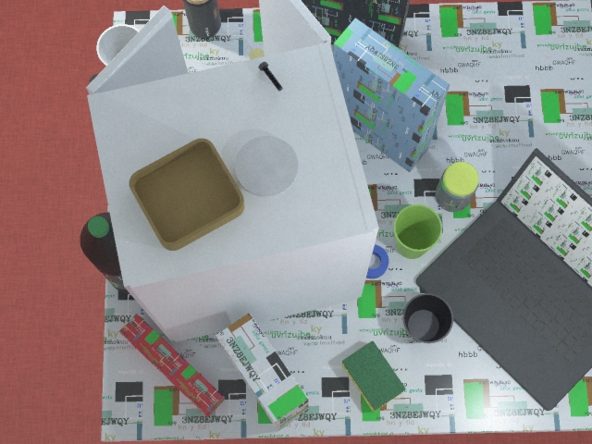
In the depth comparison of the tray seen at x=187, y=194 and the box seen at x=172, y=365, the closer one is the tray.
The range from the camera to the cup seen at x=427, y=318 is 1.81 m.
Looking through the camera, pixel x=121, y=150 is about 1.40 m away.
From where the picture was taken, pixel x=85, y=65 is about 2.78 m away.
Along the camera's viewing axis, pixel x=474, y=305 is 1.81 m out.
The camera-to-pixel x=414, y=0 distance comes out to 2.82 m.
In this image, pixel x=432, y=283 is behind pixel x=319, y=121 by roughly 0.41 m.
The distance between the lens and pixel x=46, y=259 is 2.63 m.
